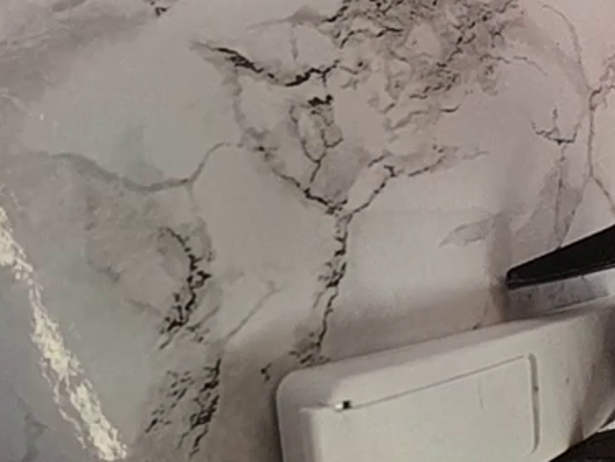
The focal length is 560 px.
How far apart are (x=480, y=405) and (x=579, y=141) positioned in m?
0.125

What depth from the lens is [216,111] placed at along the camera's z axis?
0.362ft

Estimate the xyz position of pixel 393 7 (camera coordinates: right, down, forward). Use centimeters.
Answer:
(2.4, -6.1, 14.4)

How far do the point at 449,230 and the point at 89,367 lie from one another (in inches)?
3.72

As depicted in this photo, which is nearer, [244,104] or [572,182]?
[244,104]

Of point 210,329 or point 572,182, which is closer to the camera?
point 210,329

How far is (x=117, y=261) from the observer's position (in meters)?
0.095

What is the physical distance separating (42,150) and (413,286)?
0.288 feet

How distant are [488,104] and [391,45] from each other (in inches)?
1.54

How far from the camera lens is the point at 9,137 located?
0.087m

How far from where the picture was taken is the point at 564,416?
128mm

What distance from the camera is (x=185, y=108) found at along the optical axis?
10.7 cm

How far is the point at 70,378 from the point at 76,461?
15mm

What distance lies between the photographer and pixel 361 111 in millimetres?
131

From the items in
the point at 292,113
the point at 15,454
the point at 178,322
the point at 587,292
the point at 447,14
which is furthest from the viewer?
the point at 587,292

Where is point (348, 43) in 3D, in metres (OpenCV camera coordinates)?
(0.011, -0.046, 0.133)

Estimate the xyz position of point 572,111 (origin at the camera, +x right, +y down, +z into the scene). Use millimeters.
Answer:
(99, -46, 191)

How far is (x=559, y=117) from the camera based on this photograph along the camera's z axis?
18.4cm

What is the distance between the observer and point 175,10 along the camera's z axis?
0.109 meters

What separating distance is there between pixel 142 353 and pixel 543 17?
186mm

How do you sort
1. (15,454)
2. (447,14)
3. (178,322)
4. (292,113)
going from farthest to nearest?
1. (447,14)
2. (292,113)
3. (178,322)
4. (15,454)

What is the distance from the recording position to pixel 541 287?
16.2cm

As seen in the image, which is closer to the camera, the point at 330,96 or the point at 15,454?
the point at 15,454
